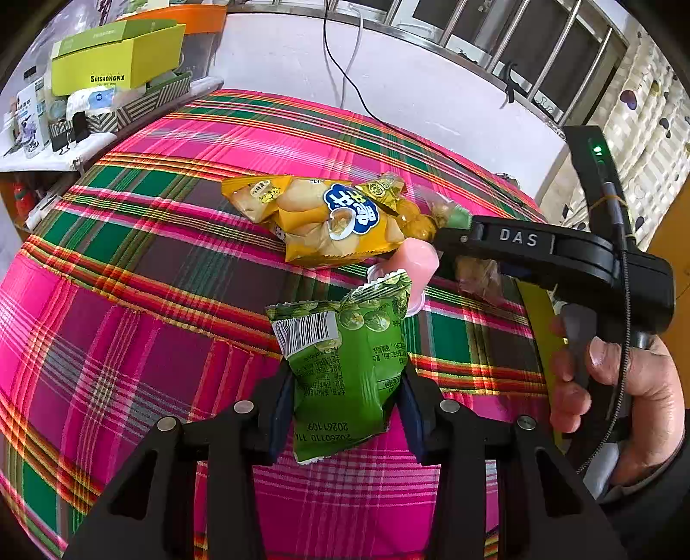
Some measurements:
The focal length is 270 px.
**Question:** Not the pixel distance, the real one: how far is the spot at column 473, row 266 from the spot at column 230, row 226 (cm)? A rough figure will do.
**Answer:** 19

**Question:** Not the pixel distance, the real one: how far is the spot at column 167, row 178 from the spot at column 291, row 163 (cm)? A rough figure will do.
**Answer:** 13

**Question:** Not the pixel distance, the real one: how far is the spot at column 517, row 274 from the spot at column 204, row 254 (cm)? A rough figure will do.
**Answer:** 24

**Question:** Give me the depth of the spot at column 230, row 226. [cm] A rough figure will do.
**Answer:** 18

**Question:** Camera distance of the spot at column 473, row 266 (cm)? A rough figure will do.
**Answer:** 19

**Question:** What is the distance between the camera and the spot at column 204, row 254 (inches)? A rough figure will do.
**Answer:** 6

